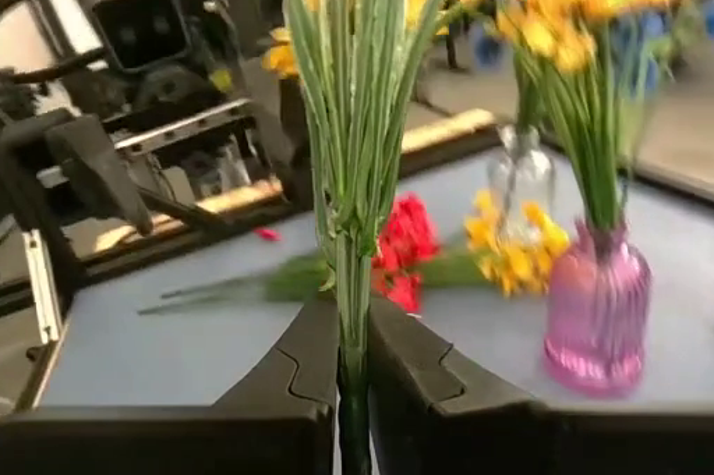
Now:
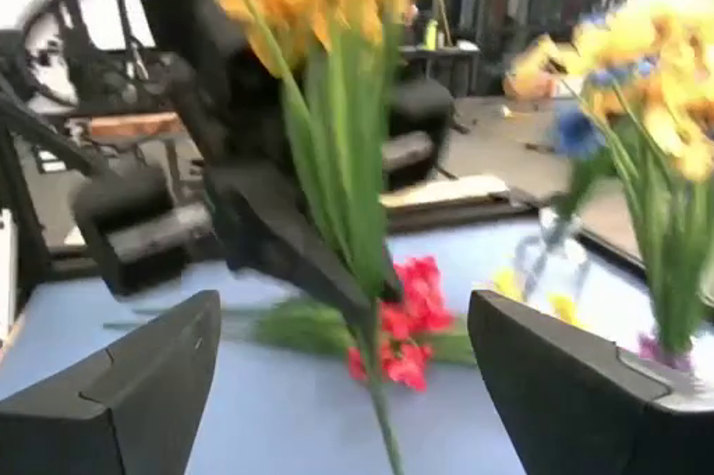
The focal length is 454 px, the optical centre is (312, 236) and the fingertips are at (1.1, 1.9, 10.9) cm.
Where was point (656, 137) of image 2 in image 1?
[535, 41]
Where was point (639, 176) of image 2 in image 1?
[541, 78]
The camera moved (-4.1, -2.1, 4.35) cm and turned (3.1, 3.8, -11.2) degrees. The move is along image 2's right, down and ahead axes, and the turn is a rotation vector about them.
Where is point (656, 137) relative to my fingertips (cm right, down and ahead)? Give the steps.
In image 1: (535, 41)
Lens distortion: small
Corrected for the turn = (535, 41) rotated by (-3.1, -3.8, 11.2) degrees = (524, 116)
Shift in x = 524 − 656 = -132 px
Pixels from centre = 524 − 312 = 212 px
Depth = (focal length × move right − pixels from centre × move ahead) / shift = (454 × (-4.1) − 212 × 4.35) / (-132) = (-1861.4 − 922.2) / (-132) = -2783.6 / (-132) = 21.1 cm
Right of the camera ≈ 16.2 cm
Down from the camera ≈ -4.7 cm
Offset = (right, down, depth) − fingertips = (16.2, -4.7, 21.1) − (1.1, 1.9, 10.9) = (15.1, -6.6, 10.2) cm
Between the fingers? no
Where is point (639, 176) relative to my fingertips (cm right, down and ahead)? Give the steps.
In image 1: (541, 78)
Lens distortion: small
Corrected for the turn = (541, 78) rotated by (-3.1, -3.8, 11.2) degrees = (524, 152)
Shift in x = 524 − 639 = -115 px
Pixels from centre = 524 − 312 = 212 px
Depth = (focal length × move right − pixels from centre × move ahead) / shift = (454 × (-4.1) − 212 × 4.35) / (-115) = (-1861.4 − 922.2) / (-115) = -2783.6 / (-115) = 24.2 cm
Right of the camera ≈ 17.7 cm
Down from the camera ≈ -3.3 cm
Offset = (right, down, depth) − fingertips = (17.7, -3.3, 24.2) − (1.1, 1.9, 10.9) = (16.6, -5.2, 13.3) cm
Between the fingers? no
